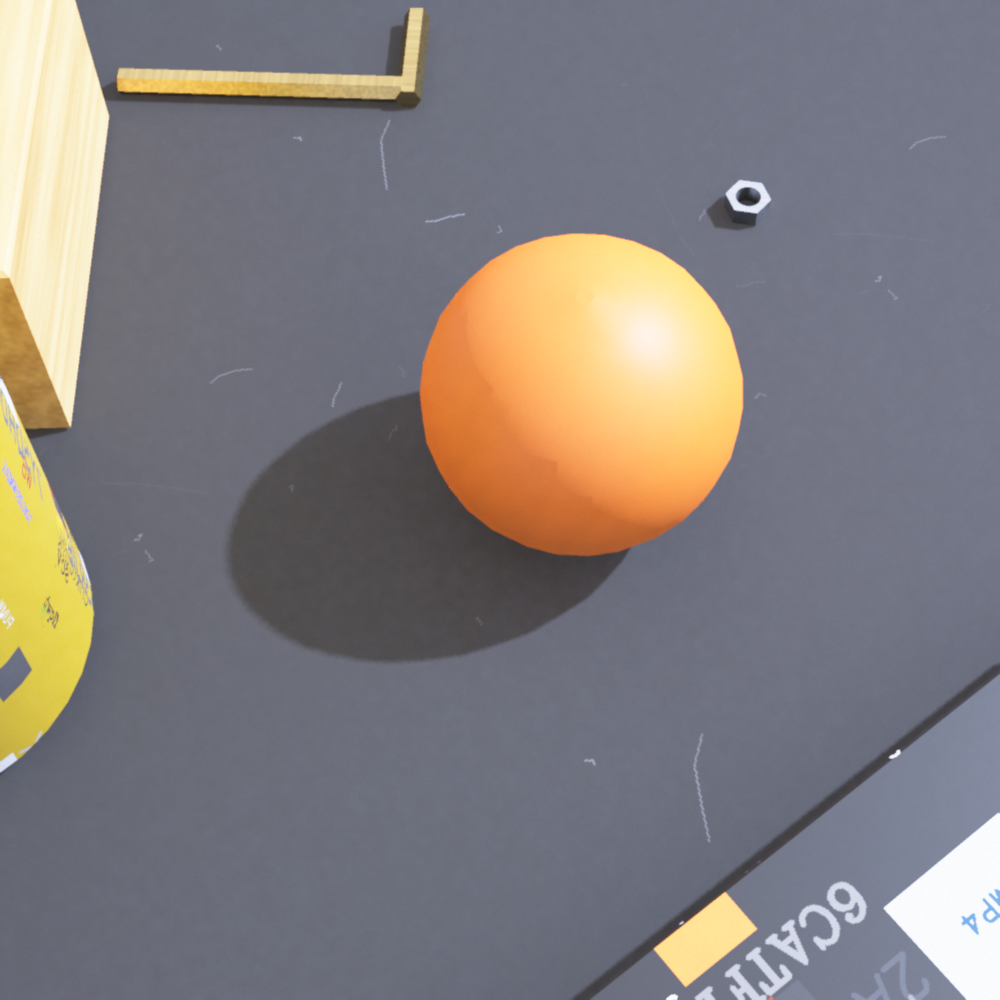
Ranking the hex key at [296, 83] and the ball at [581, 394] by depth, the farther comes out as the hex key.
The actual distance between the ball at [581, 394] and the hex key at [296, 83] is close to 161 mm.
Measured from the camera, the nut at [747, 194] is 435 mm away.
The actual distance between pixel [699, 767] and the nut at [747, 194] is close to 151 mm.
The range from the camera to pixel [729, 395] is 350 mm.
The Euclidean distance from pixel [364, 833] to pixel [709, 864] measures 69 mm.
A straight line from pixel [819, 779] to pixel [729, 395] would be 80 mm long.
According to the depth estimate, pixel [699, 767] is 359 mm from the camera.
